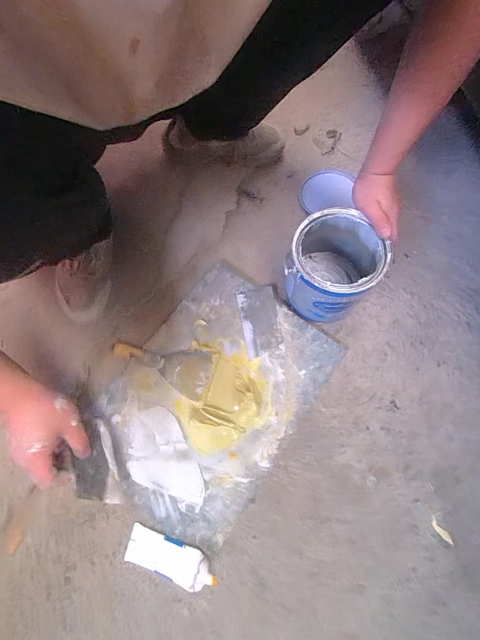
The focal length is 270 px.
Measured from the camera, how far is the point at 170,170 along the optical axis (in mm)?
638

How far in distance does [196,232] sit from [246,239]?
115 millimetres

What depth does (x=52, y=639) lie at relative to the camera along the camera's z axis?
414mm

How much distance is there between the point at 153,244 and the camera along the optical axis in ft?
2.001

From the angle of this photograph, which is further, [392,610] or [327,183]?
[327,183]

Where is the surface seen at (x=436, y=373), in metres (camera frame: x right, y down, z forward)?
(0.388, 0.107, 0.541)

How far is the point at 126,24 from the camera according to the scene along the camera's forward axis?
0.566 ft

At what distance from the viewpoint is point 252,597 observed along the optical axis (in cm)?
43.0

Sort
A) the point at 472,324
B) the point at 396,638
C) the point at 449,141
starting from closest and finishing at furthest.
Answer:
the point at 396,638
the point at 472,324
the point at 449,141

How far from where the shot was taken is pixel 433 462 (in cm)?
48.4

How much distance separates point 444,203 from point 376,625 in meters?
0.804

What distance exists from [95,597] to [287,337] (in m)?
0.525

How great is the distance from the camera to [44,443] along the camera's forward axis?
34.0 cm

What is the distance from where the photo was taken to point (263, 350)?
20.99 inches

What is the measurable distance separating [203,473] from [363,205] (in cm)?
52.6

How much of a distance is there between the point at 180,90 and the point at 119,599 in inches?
26.97

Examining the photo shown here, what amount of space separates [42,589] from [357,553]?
505 mm

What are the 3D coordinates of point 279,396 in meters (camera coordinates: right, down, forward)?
(0.073, 0.142, 0.509)

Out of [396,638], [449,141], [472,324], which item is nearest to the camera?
[396,638]

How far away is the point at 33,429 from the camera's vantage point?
33.7 centimetres

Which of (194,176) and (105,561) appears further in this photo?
(194,176)

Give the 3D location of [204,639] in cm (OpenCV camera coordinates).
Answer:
(-5.4, 48.4, 41.4)
